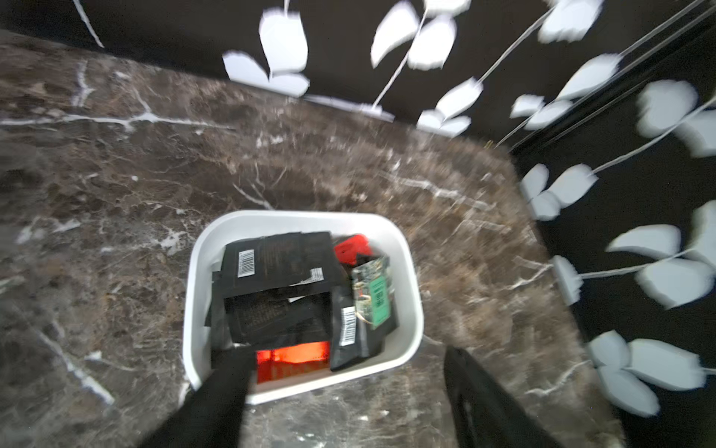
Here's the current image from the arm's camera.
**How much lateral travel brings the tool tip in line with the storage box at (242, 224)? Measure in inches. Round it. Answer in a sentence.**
The left/right displacement of the storage box at (242, 224) relative to the tool tip is 5 inches left.

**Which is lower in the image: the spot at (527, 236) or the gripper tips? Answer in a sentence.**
In the image, the gripper tips appear lower than the spot at (527, 236).

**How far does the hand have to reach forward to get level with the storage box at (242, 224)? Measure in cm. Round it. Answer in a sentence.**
The forward offset of the storage box at (242, 224) from the gripper's fingertips along the gripper's axis is 18 centimeters.

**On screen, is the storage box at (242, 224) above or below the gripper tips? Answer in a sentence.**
In the photo, the storage box at (242, 224) is above the gripper tips.

